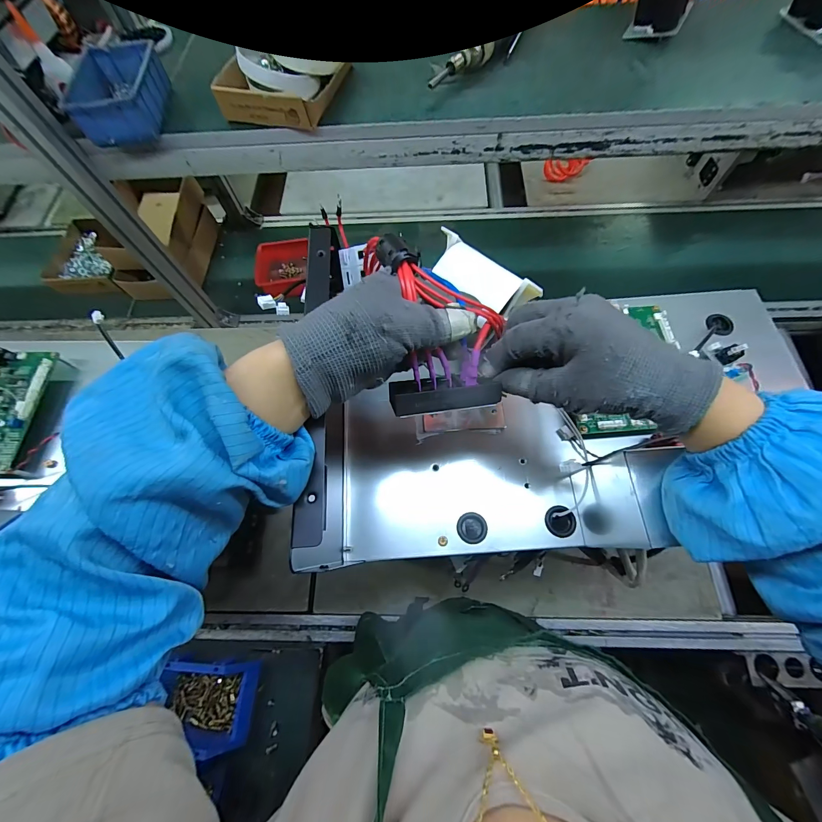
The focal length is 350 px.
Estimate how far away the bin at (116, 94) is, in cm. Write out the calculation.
Endpoints: (63, 96), (170, 96)
Real size ≈ 15.4 cm
Apparent size = 170 − 63 = 107 px
Distance = focal length × real size / apparent size = 350 × 15.4 / 107 = 50.4 cm
